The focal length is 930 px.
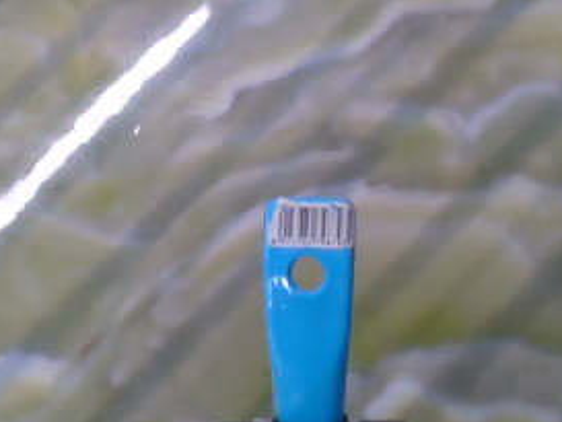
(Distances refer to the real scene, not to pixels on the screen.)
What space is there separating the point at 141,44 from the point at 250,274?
0.104m

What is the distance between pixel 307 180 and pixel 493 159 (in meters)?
0.070

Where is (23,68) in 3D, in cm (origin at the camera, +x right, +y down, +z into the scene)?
(-10.4, -5.7, 38.0)

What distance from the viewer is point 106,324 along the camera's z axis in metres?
0.356

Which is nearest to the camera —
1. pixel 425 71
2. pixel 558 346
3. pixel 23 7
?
pixel 558 346

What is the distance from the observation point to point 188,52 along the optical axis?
370mm

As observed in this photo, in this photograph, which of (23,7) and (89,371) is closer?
(89,371)

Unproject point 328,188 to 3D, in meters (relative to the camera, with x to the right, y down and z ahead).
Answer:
(0.018, -0.009, 0.351)

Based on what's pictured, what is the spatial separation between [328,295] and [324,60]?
0.701ft

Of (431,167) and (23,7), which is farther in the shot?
(23,7)

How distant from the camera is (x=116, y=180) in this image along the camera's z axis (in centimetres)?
36.5

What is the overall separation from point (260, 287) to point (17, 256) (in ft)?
0.316

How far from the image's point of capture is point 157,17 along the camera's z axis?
375mm

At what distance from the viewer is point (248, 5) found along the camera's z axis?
36.9 cm

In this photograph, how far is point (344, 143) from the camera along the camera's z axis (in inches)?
13.88

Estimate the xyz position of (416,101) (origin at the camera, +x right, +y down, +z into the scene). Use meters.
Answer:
(0.052, -0.042, 0.351)

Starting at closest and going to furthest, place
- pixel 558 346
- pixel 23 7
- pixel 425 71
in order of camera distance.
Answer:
pixel 558 346
pixel 425 71
pixel 23 7

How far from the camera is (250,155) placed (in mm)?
358

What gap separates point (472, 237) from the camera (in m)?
0.338

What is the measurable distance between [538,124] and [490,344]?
0.083 meters

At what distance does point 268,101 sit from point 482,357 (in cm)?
12.5

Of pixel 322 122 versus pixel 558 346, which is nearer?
pixel 558 346

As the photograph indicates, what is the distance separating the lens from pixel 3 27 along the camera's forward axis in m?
0.385
